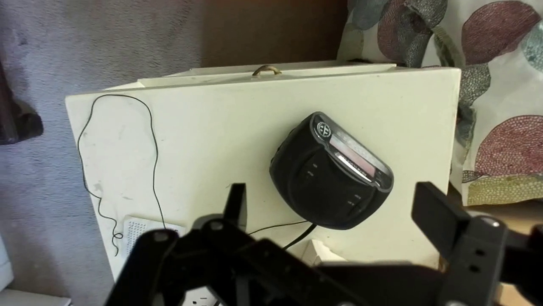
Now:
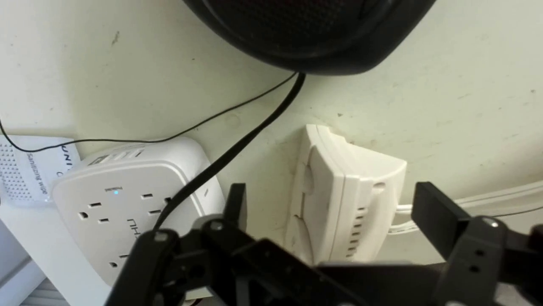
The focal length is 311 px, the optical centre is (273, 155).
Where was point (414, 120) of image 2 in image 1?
[362, 244]
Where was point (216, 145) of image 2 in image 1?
hidden
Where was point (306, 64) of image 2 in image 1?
[324, 225]
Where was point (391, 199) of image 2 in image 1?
hidden
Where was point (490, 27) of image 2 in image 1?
[397, 213]
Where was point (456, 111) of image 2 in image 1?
[381, 244]
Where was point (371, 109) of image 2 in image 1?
[343, 237]
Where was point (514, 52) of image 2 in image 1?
[406, 224]
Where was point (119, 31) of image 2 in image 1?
[232, 183]
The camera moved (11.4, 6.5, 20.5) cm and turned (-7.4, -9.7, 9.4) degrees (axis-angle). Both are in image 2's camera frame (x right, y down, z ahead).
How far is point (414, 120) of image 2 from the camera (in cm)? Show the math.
In image 1: (362, 244)
Lens distortion: small
With the camera's turn undone = (362, 244) rotated by (7.4, 9.7, -9.4) degrees = (430, 186)
Disparity in y = 186 − 120 = 66 px
Pixels from centre = 186 − 155 = 31 px
Depth = (focal length × move down − pixels from centre × move ahead) / disparity = (311 × 6.5 − 31 × 20.5) / 66 = (2021.5 − 635.5) / 66 = 1386 / 66 = 21.0 cm
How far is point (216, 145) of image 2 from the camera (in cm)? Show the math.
In image 1: hidden, so can't triangulate
Estimated depth ≈ 22.5 cm
